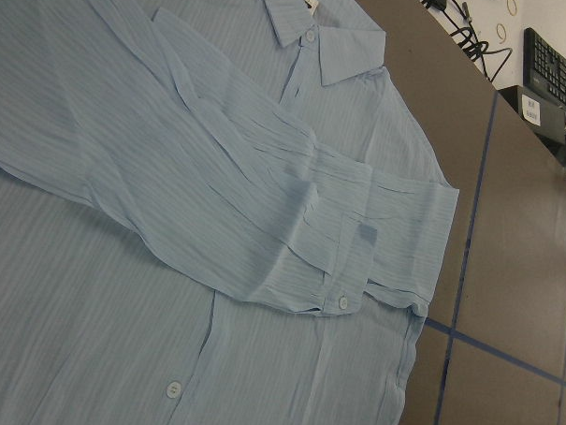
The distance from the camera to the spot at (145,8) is 35.3 cm.
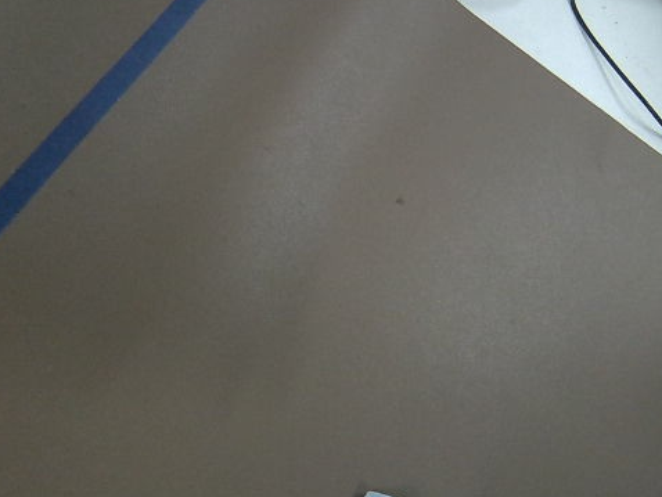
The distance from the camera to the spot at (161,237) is 23.7 cm.
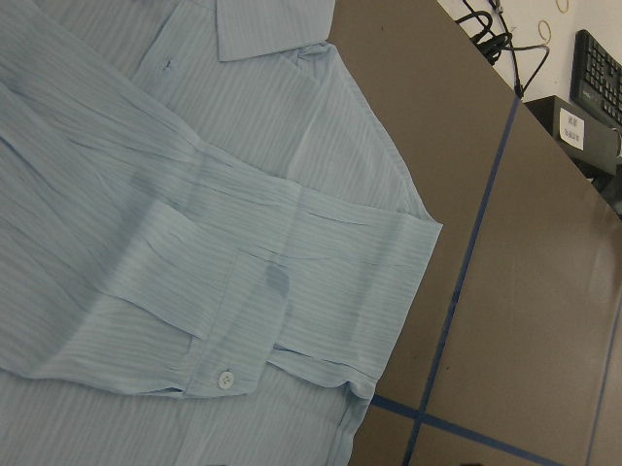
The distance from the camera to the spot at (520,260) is 56.9 cm.
